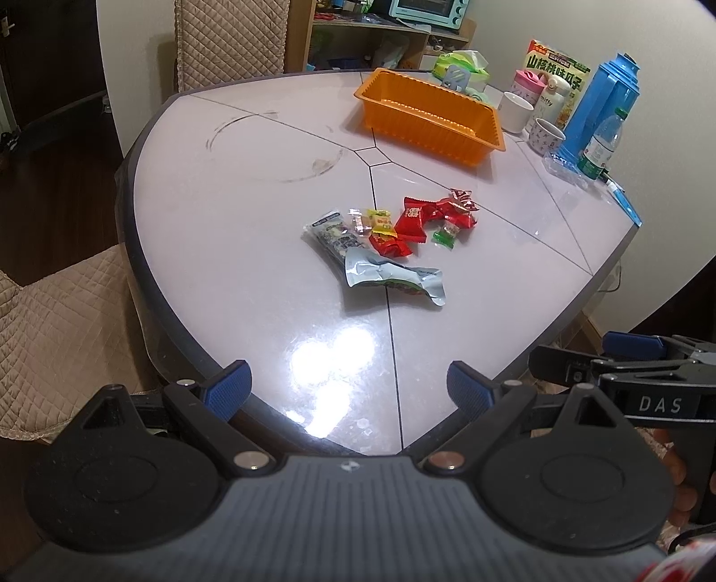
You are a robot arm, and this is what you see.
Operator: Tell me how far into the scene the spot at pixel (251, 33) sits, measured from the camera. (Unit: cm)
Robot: roughly 96.7 cm
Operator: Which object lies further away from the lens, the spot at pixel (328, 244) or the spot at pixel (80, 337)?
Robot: the spot at pixel (80, 337)
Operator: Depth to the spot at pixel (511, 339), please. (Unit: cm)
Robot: roughly 36.5 cm
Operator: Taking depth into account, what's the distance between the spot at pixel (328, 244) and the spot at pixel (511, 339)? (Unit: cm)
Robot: roughly 24.4 cm
